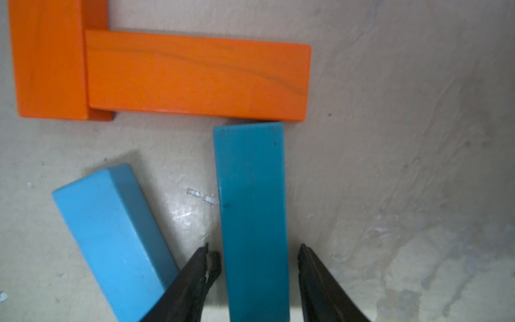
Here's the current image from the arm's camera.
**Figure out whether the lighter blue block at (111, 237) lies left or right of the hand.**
The side of the gripper that the lighter blue block at (111, 237) is on is the left.

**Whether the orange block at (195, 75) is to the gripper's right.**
no

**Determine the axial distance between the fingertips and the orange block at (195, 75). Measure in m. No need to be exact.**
The fingertips would draw even with the orange block at (195, 75) after a forward move of 0.02m.

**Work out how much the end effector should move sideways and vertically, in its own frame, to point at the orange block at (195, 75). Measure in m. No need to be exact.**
The alignment correction needed for the orange block at (195, 75) in gripper coordinates is 0.03m left and 0.08m up.

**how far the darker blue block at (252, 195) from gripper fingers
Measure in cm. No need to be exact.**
Straight-line range from the fingertips to the darker blue block at (252, 195): 4cm.

